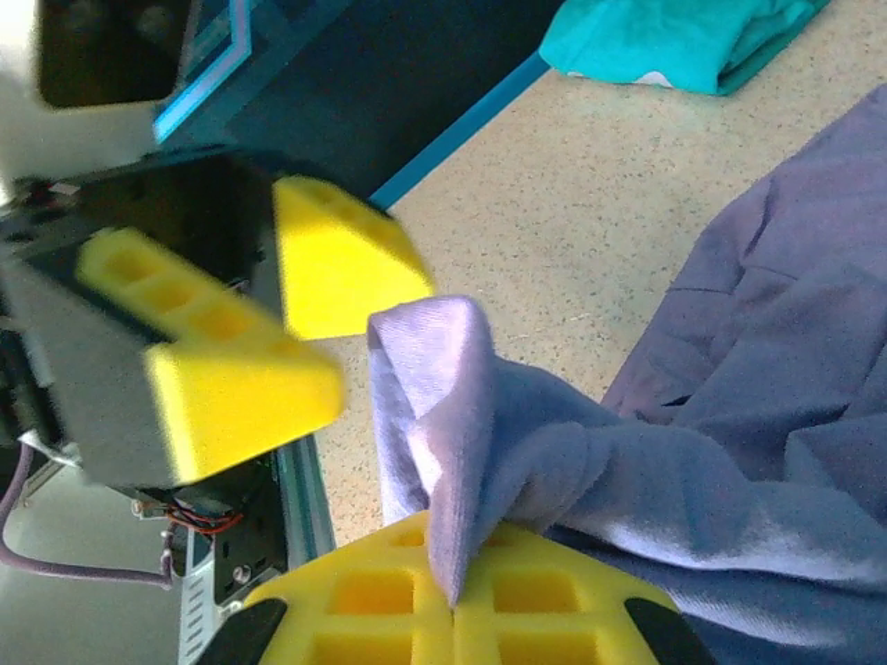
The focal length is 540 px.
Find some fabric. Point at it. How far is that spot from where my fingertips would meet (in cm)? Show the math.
Where the fingertips would meet: at (453, 539), depth ≈ 9.3 cm
Fabric: at (707, 47), depth ≈ 39.2 cm
Ahead = object depth − fingertip depth = 39.2 − 9.3 = 29.9 cm
Right of the fingertips ≈ 19.0 cm
Down from the fingertips ≈ -24.7 cm
Distance = √(ahead² + right² + down²) = √(29.9² + 19.0² + (-24.7)²) = 43.2 cm
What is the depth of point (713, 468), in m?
0.105
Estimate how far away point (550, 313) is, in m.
0.395
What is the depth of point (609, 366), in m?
0.343
